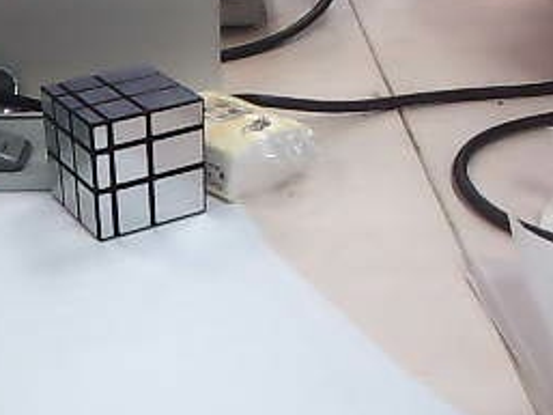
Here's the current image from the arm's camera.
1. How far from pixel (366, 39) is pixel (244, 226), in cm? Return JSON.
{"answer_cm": 29}
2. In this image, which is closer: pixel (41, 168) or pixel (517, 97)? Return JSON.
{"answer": "pixel (41, 168)"}
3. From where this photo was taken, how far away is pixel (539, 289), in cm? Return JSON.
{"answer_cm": 39}
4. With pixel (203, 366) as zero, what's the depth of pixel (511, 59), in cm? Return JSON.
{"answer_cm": 31}
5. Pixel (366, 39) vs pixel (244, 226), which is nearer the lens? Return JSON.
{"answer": "pixel (244, 226)"}
